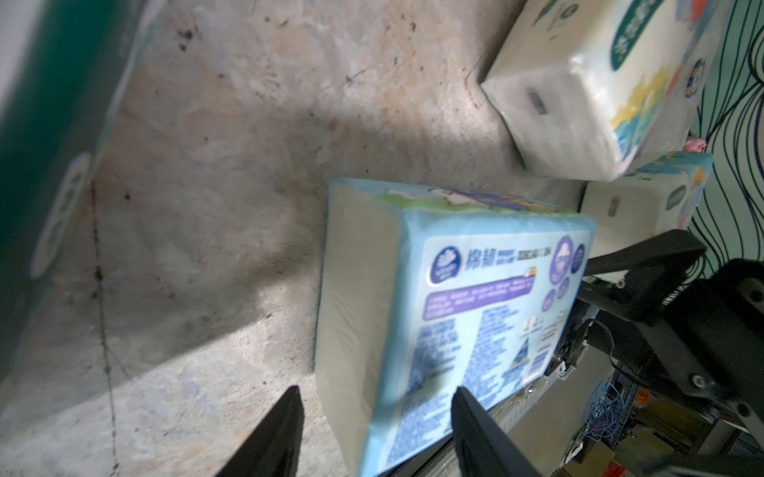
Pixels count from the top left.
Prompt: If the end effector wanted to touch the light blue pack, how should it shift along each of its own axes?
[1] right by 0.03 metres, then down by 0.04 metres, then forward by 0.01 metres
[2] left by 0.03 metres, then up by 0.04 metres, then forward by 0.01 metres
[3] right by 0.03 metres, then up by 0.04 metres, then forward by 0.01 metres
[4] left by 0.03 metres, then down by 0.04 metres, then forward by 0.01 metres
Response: [3]

